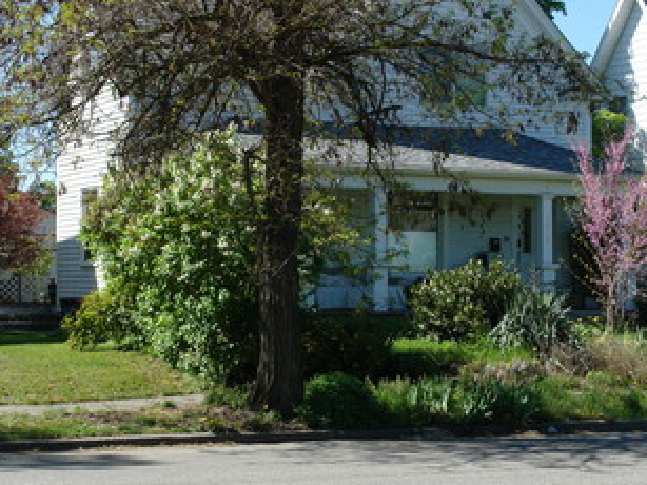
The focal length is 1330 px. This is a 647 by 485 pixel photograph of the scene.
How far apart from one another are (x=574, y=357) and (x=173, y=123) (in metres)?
8.51

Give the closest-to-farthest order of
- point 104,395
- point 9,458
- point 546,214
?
1. point 9,458
2. point 104,395
3. point 546,214

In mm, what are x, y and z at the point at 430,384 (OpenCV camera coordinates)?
(1374, 1819, 16989)

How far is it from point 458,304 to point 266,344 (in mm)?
8458

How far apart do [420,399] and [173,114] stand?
4741 mm

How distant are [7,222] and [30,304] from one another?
451 centimetres

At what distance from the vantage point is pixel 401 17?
15.3m

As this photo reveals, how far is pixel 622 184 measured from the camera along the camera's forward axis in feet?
98.0

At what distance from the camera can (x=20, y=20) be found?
14542mm

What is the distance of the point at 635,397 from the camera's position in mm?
18170

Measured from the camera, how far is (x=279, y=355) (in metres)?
16.4

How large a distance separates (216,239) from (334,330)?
224cm

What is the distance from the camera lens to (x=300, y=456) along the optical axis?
46.5ft

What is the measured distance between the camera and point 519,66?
51.4 feet

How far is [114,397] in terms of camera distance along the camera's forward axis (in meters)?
18.0

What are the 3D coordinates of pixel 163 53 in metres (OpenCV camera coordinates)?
(-1.82, -2.15, 15.09)

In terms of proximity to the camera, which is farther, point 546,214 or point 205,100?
point 546,214

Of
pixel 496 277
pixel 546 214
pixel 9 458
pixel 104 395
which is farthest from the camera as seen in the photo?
pixel 546 214

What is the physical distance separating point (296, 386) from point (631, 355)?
6.86 meters

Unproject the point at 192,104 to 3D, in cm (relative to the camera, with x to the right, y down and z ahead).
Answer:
(-153, -162, 1554)

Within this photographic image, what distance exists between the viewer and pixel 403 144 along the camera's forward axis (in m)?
27.1

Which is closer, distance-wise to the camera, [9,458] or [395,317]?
[9,458]

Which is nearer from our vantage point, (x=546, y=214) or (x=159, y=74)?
(x=159, y=74)
